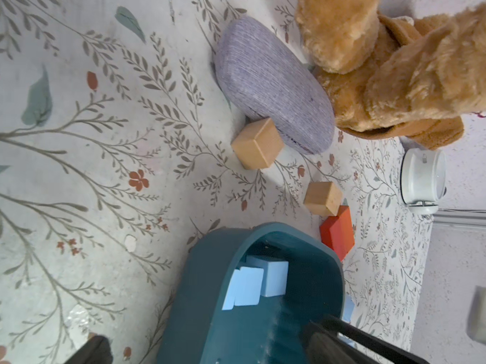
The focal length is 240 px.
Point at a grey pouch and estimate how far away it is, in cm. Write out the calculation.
Location: (274, 88)
Endpoints: (248, 117), (301, 62)
Span in the image = √((301 − 248)² + (117 − 62)²) = 76 px
Physical span ≈ 6.4 cm
Depth = focal length × physical span ÷ span in the image = 240 × 6.4 ÷ 76 = 20.2 cm
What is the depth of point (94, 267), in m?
0.16
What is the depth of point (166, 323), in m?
0.18
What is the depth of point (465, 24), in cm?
15.3
